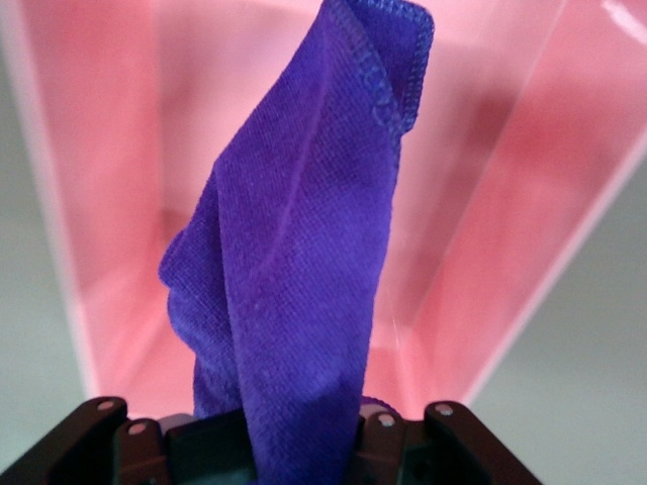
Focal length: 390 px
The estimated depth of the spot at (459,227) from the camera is 11.3 in.
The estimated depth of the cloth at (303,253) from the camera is 4.1 in.
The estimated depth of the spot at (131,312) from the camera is 11.2 in.
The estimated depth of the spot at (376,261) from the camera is 4.3 in.
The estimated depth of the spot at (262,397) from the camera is 4.1 in.
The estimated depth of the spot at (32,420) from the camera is 17.8 in.
